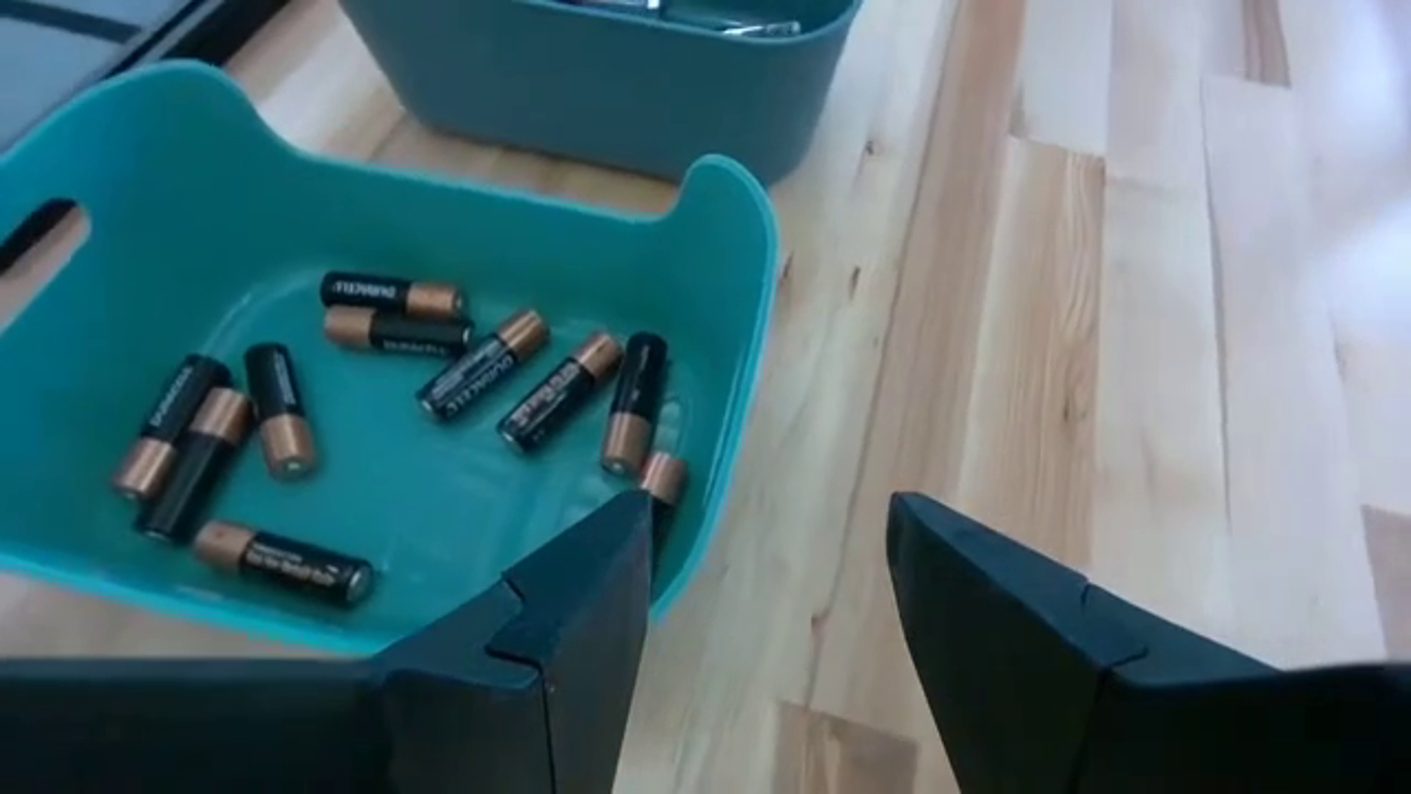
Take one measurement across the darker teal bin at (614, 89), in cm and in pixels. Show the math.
Physical size ≈ 17.2 cm
Opposite edges: (397, 91), (825, 91)
Size in the image = 825 - 397 = 428 px
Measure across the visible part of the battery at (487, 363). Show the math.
Physical size ≈ 4.8 cm
Opposite edges: (428, 410), (542, 320)
Size in the image = sqrt((542 - 428)^2 + (410 - 320)^2) = 145 px
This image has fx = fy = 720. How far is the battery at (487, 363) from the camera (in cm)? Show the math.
Distance = focal length * physical size / size in the image = 720 * 4.8 / 145 = 23.8 cm
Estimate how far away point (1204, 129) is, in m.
0.33
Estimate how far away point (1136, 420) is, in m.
0.25
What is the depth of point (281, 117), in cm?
31.6
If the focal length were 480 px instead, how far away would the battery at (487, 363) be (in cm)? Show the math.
Distance = focal length * physical size / size in the image = 480 * 4.8 / 145 = 15.9 cm
